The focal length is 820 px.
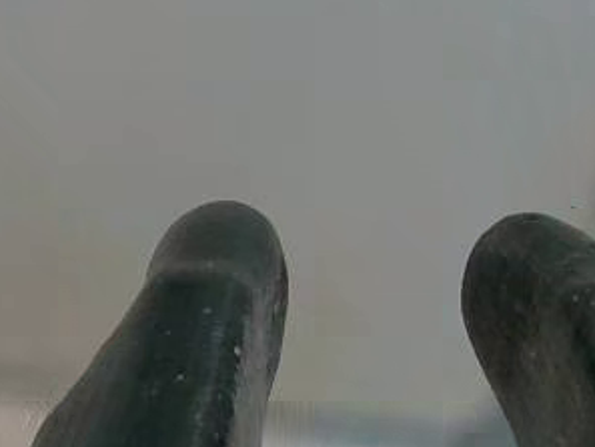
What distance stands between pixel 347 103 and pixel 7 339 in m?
0.089

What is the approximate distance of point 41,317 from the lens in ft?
0.581

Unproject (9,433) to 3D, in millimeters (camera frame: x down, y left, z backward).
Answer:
(47, 65, -188)

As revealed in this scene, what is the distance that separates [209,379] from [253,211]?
0.129 feet

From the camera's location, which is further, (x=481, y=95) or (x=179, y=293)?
(x=481, y=95)

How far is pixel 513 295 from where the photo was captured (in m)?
0.089

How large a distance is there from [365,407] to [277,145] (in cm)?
6.5

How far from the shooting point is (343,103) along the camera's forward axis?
0.520 feet

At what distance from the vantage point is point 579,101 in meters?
0.160

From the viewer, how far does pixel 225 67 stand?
0.511 ft

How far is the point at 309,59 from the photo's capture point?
0.155 meters

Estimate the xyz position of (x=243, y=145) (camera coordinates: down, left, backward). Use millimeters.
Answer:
(-16, 11, -161)

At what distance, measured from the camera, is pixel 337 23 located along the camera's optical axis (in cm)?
15.3

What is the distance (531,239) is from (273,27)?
79mm

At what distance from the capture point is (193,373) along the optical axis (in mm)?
66

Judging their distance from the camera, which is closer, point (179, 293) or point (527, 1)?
point (179, 293)

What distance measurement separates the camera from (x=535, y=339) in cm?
8.2

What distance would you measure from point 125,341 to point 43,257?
0.107 m

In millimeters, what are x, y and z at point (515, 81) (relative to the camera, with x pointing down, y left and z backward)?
(-28, -43, -158)

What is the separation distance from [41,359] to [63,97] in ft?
0.196
